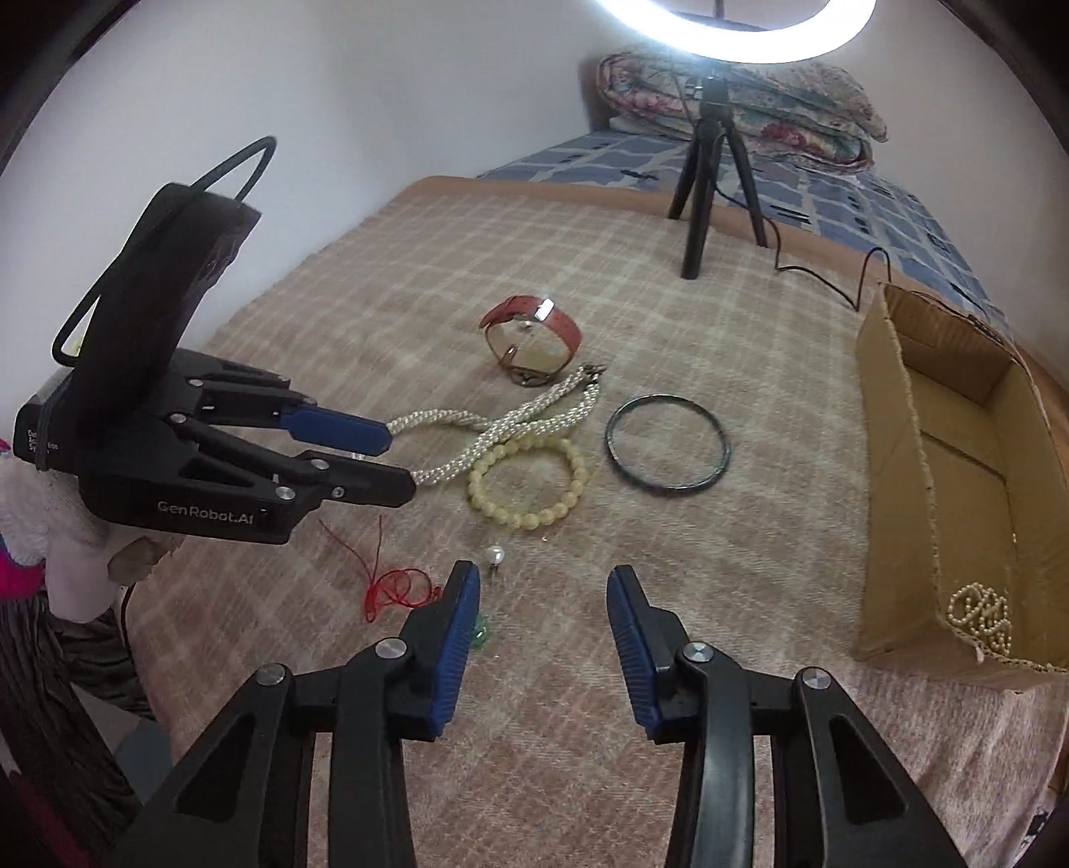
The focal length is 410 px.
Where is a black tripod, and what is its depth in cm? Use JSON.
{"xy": [702, 167], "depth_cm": 27.5}
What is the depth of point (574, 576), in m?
0.186
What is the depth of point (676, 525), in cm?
19.3
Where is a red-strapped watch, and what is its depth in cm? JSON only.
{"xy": [530, 333], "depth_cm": 24.2}
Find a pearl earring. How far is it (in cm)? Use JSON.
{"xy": [494, 554], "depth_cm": 19.3}
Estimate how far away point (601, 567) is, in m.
0.187
